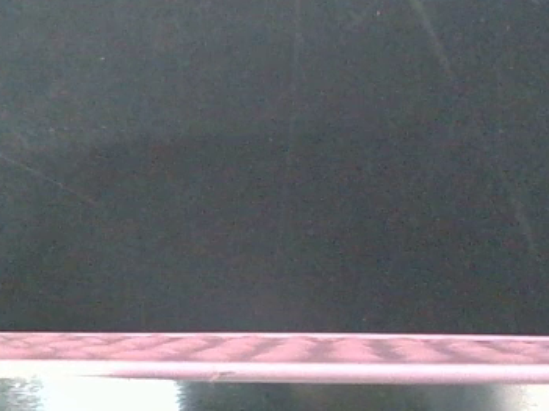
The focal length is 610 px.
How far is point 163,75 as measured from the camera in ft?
0.40

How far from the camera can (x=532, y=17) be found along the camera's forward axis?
116mm

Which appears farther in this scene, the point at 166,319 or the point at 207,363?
the point at 166,319

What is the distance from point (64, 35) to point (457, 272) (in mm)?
90

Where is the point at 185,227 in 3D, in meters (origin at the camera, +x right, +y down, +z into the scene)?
(-0.017, 0.004, 0.117)

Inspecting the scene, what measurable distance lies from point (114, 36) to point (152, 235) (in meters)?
0.04

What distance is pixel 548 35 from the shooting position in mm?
115

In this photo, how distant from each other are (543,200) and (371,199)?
3.1 cm

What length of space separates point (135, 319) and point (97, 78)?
0.05m

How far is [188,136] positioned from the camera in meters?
0.12

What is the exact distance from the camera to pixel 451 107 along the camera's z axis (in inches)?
4.54

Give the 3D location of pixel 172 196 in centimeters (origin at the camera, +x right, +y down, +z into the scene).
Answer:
(-2.0, -0.2, 11.9)

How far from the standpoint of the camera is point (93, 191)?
12.0 centimetres

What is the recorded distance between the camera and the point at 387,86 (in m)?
0.12

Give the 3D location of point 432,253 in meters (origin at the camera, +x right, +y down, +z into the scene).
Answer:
(0.029, 0.009, 0.112)

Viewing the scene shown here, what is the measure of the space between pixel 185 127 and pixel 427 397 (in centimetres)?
6.8

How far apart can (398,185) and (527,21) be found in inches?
1.52

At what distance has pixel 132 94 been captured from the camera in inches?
4.82

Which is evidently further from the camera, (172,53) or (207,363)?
(172,53)

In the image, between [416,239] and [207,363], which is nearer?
[207,363]

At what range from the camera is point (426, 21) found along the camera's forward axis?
11.8 cm
